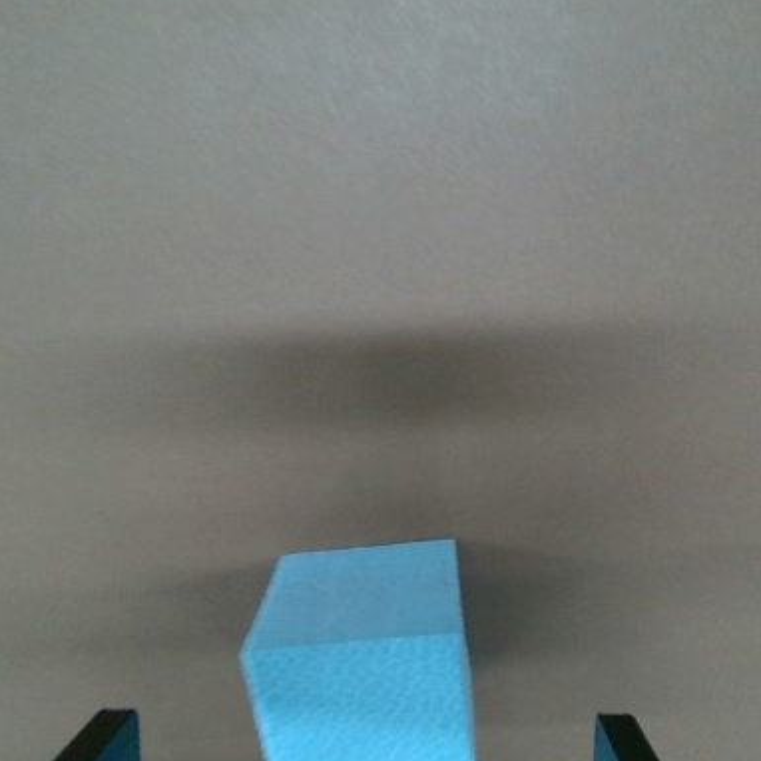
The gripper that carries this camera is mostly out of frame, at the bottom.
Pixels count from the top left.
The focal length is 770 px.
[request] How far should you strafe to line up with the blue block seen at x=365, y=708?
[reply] left: 0.3 centimetres
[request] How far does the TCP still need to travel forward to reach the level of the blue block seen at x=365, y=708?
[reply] 3.4 centimetres
